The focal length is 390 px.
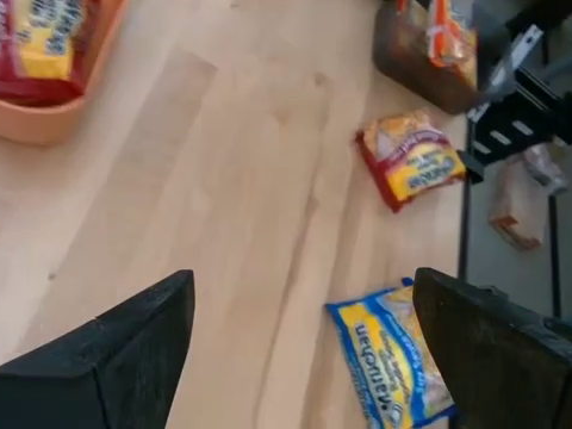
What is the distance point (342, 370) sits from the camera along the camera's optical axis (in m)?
0.377

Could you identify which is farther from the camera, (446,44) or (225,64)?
(446,44)

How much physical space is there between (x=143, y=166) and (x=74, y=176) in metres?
0.056

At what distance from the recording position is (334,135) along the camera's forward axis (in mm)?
464

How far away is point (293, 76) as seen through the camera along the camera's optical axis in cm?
45.9

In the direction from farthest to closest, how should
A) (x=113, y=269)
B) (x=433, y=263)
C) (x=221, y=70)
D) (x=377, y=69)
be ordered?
(x=377, y=69) > (x=433, y=263) > (x=221, y=70) > (x=113, y=269)

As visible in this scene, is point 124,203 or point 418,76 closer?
point 124,203

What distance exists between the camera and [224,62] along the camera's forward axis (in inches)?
16.30

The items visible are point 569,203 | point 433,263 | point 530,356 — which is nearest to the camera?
point 530,356

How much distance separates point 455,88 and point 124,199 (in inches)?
18.61

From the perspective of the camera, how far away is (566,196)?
226.1 centimetres

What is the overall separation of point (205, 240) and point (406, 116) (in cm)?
29.8

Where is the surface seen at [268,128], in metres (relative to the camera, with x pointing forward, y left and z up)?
(0.418, 0.019, 0.093)

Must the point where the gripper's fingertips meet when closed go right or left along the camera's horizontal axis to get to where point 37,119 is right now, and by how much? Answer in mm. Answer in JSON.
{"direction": "left", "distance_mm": 171}

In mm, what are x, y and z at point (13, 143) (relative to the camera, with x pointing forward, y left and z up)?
(291, 212, 55)

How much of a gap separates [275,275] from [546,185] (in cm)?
223.8

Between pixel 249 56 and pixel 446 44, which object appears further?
pixel 446 44

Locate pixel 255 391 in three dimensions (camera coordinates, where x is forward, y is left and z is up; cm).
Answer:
(32.9, 2.7, -15.2)

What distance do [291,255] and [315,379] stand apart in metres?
0.118

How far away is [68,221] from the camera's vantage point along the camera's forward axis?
0.294 meters

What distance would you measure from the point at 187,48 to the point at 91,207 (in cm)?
19.8

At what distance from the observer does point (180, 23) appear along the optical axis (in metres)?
0.401

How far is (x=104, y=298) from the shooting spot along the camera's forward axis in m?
0.291

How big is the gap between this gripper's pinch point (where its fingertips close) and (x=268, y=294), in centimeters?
25.9

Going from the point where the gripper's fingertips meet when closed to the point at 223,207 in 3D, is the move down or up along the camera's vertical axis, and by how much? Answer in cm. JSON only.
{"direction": "up", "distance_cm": 2.6}

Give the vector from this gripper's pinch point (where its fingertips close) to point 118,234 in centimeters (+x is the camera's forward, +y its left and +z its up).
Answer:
(20.1, 14.4, 0.4)

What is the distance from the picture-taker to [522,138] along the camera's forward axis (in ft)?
2.546
